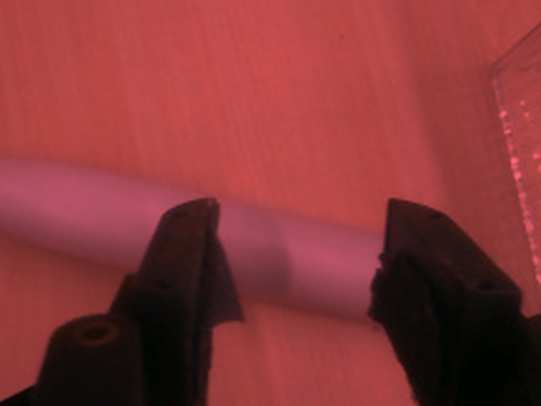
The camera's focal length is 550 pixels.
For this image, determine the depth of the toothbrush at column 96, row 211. 0.136 metres.
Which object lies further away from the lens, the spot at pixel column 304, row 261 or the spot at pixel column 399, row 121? The spot at pixel column 399, row 121.
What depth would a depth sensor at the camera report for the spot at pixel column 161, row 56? 0.171 metres.
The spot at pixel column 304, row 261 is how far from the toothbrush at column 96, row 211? 0.055 metres.
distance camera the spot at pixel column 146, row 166 0.163 metres.
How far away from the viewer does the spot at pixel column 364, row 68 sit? 0.185 metres.
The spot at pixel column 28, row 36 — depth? 0.163 metres.
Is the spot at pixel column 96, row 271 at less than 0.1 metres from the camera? No.
